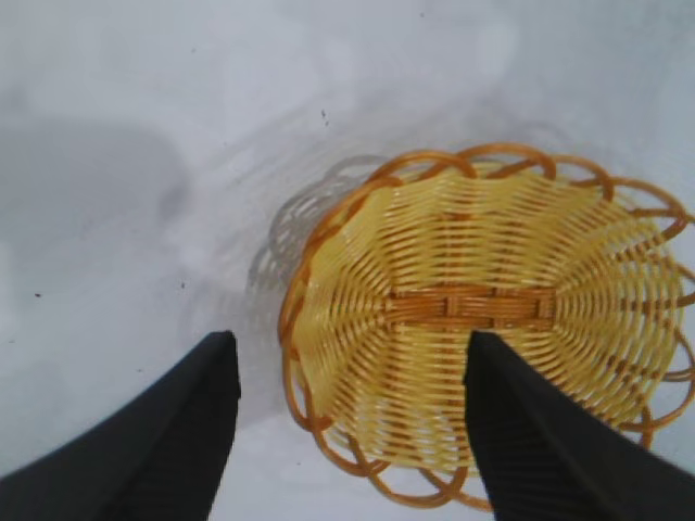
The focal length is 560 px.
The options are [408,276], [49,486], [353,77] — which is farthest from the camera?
[353,77]

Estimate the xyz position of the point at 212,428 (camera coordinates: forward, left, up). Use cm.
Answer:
(10.4, 2.6, -3.4)

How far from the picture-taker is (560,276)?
0.210 metres

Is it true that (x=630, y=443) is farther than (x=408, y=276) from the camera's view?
No

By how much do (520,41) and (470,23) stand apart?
2.2 centimetres

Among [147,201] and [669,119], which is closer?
[147,201]

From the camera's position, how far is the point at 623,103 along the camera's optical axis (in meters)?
0.231

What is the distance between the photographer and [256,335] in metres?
0.217

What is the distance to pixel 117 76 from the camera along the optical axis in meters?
0.195

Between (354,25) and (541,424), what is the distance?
0.179 m

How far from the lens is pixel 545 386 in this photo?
9.6 cm

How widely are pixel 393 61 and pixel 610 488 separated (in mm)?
190

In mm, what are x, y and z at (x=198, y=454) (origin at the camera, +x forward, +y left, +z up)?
(97, 27, -36)

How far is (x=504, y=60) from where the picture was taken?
23.3 centimetres

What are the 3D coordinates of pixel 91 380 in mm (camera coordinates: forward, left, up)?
(199, 93, -47)

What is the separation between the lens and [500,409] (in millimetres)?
101

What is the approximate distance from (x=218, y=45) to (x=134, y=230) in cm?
7.4

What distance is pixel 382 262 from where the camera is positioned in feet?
0.626

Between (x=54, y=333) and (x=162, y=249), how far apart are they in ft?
0.149

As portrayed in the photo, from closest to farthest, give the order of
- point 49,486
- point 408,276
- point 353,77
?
point 49,486 → point 408,276 → point 353,77

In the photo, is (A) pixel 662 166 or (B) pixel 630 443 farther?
(A) pixel 662 166

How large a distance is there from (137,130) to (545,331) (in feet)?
0.540

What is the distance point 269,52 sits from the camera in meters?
0.210
